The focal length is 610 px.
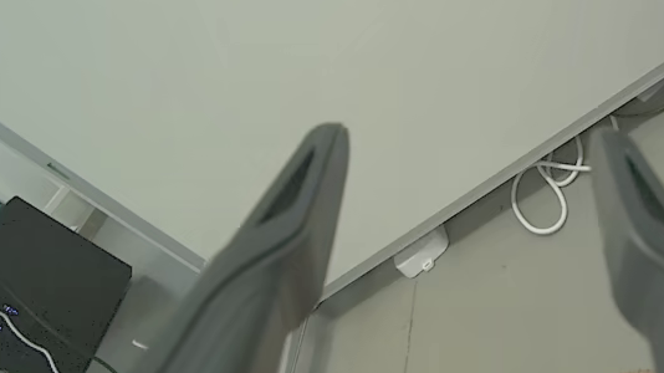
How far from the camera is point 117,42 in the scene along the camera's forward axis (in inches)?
31.77

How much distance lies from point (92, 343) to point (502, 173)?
1770mm

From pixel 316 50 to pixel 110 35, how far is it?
250mm

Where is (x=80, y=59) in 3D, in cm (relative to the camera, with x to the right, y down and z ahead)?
(-31.0, -16.3, 83.1)

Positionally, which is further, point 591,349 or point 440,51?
point 440,51

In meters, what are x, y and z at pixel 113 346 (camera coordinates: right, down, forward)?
(-0.655, 0.484, 2.128)

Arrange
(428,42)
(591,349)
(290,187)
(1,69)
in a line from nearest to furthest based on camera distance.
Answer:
(290,187) → (591,349) → (428,42) → (1,69)

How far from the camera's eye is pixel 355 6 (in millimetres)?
722

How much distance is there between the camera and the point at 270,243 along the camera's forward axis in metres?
0.085

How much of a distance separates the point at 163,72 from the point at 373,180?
0.312m

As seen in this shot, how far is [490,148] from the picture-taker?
0.828 m

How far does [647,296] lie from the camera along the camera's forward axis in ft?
0.244

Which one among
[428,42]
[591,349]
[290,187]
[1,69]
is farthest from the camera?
[1,69]

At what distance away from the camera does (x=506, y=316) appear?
79.6cm

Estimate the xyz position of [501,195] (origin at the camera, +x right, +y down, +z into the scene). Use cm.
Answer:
(26.8, 1.7, 95.4)

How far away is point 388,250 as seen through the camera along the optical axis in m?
0.982

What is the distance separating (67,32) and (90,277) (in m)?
1.708

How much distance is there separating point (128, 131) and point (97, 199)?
0.474 feet

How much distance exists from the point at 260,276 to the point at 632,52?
0.748 meters

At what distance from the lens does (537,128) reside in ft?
2.613

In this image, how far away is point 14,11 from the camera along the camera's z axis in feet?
2.631

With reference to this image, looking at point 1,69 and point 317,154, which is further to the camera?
point 1,69

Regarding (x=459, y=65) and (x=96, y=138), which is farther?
(x=96, y=138)
